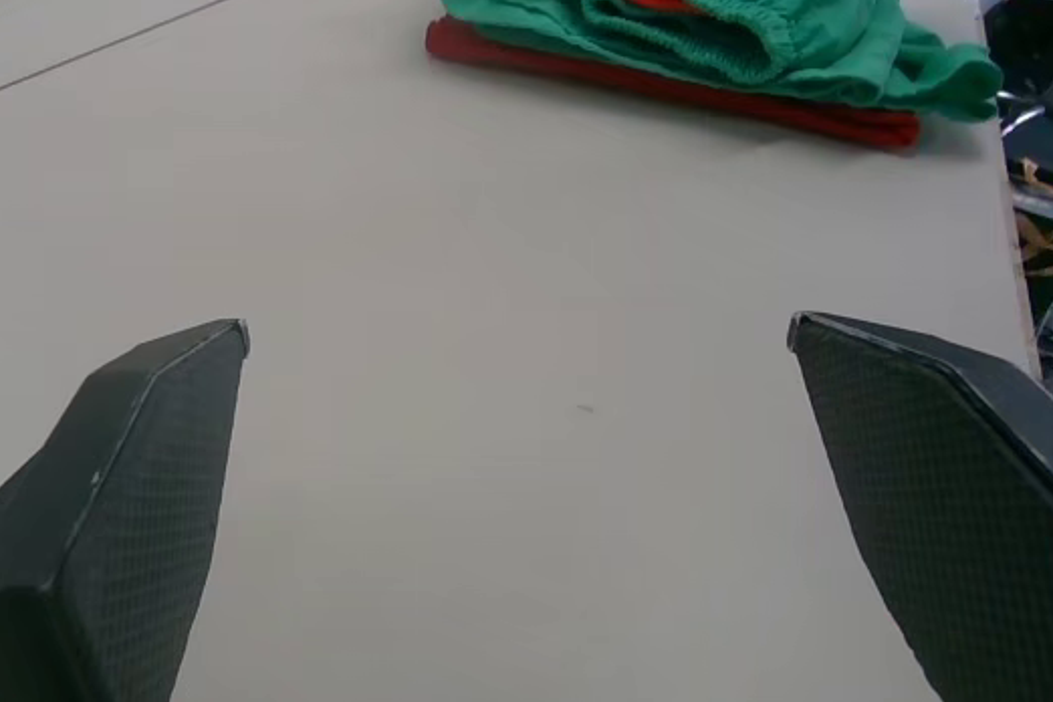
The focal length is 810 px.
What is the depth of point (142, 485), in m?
0.067
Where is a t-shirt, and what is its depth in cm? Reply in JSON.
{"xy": [654, 91], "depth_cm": 37.3}
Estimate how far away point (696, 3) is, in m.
0.348
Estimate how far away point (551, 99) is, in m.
0.369
